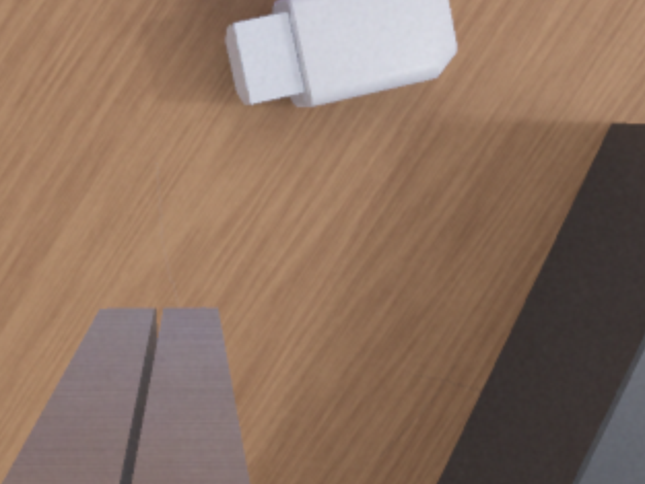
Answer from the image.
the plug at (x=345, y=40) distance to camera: 20.9 cm
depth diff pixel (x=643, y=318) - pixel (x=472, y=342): -4.4 cm
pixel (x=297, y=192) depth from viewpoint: 23.1 cm
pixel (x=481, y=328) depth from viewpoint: 24.6 cm
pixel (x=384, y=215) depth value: 23.6 cm
